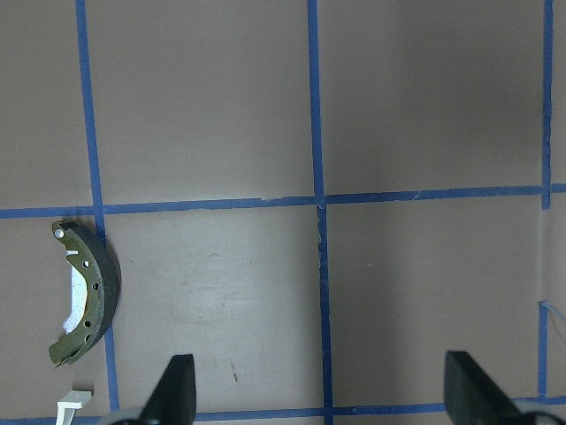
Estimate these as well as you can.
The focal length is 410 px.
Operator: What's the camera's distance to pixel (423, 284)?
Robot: That's 18 inches.
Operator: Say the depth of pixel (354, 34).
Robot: About 17 inches from the camera.
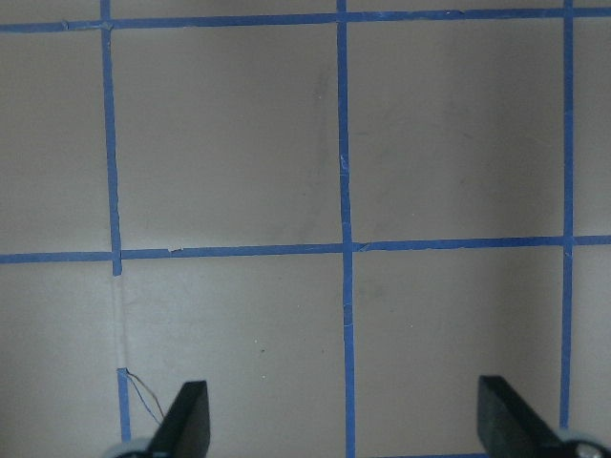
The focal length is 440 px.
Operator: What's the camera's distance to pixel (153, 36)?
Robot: That's 18 inches.
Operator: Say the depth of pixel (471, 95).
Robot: About 18 inches from the camera.
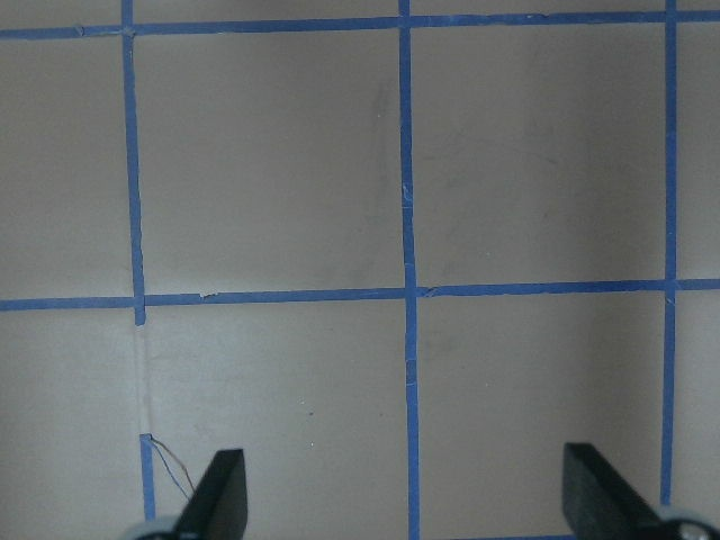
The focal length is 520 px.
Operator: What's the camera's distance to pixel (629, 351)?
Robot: That's 19 inches.
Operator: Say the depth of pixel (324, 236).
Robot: About 19 inches from the camera.
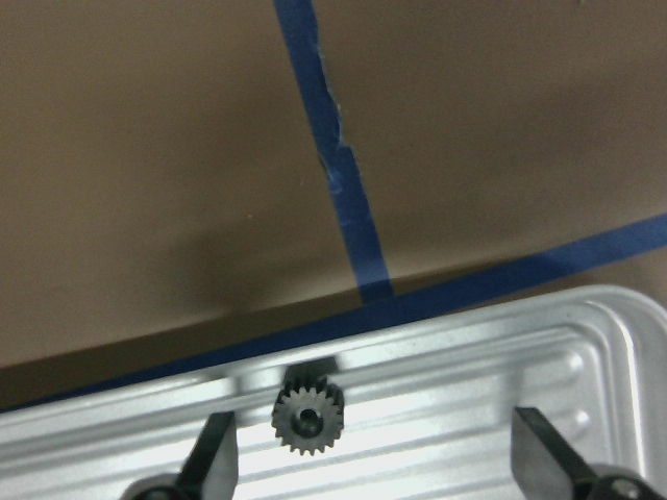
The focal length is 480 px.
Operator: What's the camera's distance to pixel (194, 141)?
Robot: That's 6 inches.
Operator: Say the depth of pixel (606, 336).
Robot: About 6 inches from the camera.
